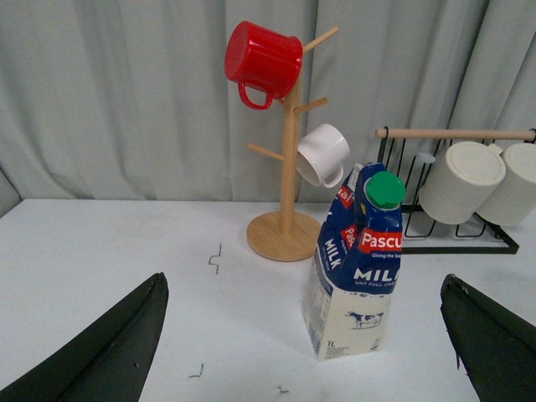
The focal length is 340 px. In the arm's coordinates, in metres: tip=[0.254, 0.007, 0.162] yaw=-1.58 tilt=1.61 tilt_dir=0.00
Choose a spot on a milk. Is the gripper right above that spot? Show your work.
Milk: at (356, 268)
Where the gripper would land: below the image
Offset right in the image ≈ 0.071 m
Offset up in the image ≈ 0.149 m
Image right, in the arm's axes = (cos(yaw), sin(yaw)) = (cos(-1.58), sin(-1.58)) = (-0.009, -1.000)
Image up, in the arm's axes = (-sin(yaw), cos(yaw)) = (1.000, -0.009)
Move = offset right · image right + offset up · image up = 0.071 · (-0.009, -1.000) + 0.149 · (1.000, -0.009) = (0.148, -0.072) m
Goal = tip + move = (0.254, 0.007) + (0.148, -0.072) = (0.402, -0.065) m
Length of the move = √(0.148² + (-0.072)²) = 0.165 m
Lined up (within 0.02 m)? 0.165 ≥ 0.02, so no
